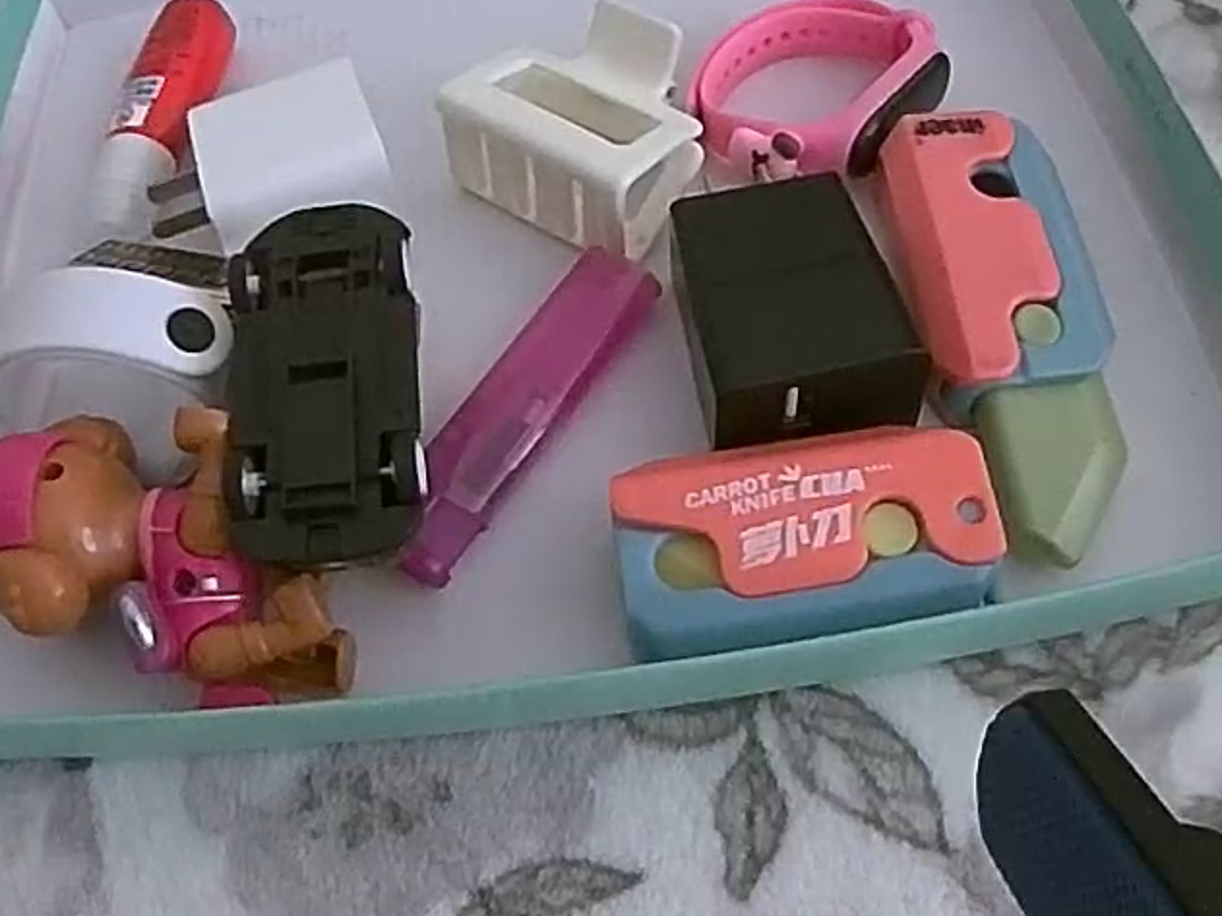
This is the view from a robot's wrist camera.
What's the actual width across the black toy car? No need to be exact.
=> 0.04 meters
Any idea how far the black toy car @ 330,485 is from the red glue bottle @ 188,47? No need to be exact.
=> 0.15 meters
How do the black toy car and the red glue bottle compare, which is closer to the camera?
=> the black toy car
